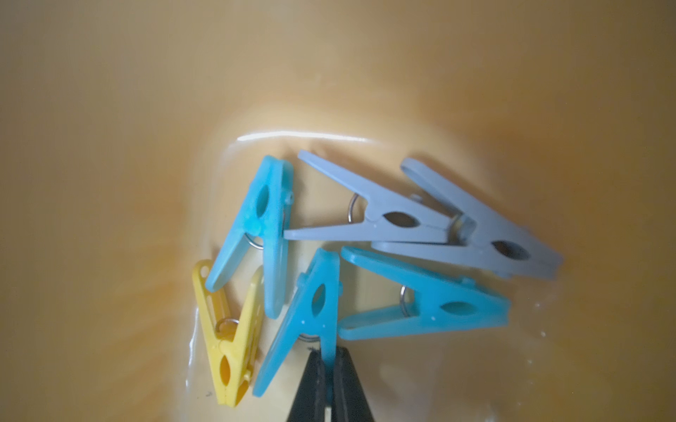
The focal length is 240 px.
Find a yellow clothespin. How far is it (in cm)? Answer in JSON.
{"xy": [231, 336], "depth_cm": 9.7}
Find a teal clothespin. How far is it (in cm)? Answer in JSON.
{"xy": [261, 218], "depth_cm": 8.6}
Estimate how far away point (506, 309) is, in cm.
7.5
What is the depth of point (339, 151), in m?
0.09
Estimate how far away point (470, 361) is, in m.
0.09
